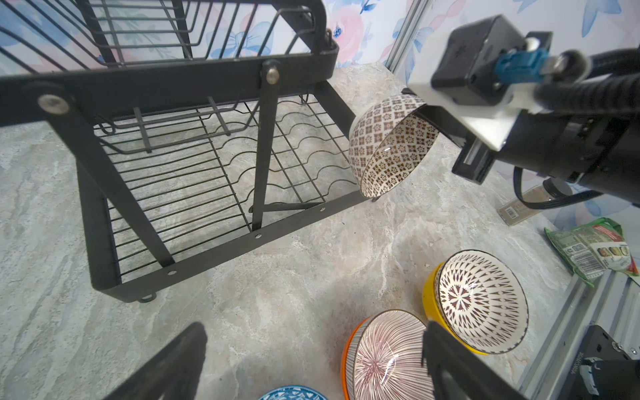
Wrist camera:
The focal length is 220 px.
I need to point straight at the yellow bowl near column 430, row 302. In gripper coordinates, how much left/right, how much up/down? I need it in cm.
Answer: 15.5 centimetres to the right; 15.3 centimetres down
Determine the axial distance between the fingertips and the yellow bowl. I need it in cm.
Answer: approximately 14.7 centimetres
